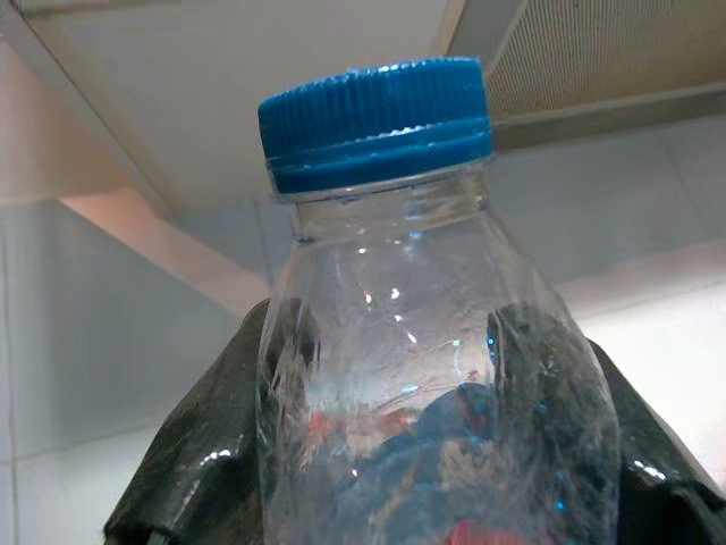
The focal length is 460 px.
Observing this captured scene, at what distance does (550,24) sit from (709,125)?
1.860 feet

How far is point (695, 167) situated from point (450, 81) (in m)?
1.002

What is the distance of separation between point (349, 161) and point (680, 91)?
1.036 metres

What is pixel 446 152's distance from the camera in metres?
0.061

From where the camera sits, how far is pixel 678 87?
84.1cm

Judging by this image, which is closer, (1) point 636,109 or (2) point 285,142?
(2) point 285,142

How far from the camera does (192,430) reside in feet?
0.198

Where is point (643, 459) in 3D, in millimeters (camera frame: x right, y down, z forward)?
(37, 25, 61)

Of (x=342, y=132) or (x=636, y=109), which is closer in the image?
(x=342, y=132)

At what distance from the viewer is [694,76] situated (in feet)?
2.699

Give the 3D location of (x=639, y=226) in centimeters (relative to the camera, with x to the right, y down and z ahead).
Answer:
(48.4, -8.2, 81.1)

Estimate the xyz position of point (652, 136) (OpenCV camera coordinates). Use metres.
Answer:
(0.533, -0.253, 0.849)

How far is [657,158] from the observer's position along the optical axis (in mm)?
840

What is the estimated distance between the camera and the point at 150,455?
61mm

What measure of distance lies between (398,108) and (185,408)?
5.1cm

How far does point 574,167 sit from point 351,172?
2.820 feet

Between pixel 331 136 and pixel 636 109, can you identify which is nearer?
pixel 331 136

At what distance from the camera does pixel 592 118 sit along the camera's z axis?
0.836 m

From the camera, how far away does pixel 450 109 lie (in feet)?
0.199

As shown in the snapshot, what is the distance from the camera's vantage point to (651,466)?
61 millimetres

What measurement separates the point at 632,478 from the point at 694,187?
3.207 feet
